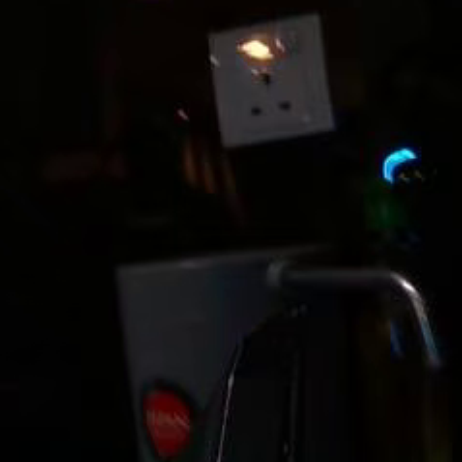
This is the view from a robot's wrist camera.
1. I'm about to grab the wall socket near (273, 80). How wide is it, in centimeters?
8.2
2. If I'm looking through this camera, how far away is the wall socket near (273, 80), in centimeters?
53.9
